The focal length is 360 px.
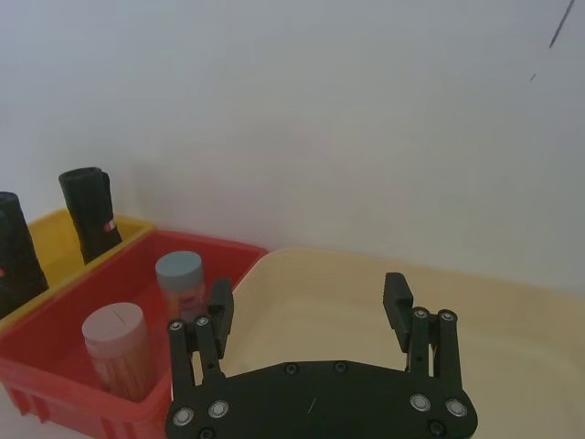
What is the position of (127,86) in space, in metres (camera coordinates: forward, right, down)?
(0.444, -0.207, -0.165)

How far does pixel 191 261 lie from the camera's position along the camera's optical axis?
1.293 feet

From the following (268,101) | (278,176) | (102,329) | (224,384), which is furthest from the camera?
(278,176)

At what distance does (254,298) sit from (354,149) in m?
0.195

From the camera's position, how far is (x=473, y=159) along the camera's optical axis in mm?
338

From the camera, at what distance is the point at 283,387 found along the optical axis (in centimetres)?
11.2

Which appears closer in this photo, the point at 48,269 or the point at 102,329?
the point at 102,329

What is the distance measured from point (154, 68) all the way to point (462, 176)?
0.361 metres

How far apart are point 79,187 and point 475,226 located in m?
0.436

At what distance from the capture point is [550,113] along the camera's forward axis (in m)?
0.298

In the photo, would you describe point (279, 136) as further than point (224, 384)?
Yes

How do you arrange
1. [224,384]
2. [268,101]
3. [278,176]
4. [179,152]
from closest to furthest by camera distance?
[224,384]
[268,101]
[278,176]
[179,152]

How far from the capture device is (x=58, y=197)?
22.77 inches

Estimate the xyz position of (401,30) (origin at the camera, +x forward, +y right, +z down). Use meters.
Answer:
(0.314, 0.095, -0.166)

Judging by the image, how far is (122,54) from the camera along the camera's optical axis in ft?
1.399

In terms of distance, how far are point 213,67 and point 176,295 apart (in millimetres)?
252

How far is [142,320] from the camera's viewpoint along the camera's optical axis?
0.313 metres

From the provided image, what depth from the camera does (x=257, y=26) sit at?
357mm

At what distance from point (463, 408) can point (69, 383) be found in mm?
281

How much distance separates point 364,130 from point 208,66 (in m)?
0.185

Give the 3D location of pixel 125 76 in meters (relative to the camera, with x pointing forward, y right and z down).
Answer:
(0.438, -0.207, -0.175)

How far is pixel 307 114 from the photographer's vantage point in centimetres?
37.9

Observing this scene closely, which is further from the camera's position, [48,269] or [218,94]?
[48,269]
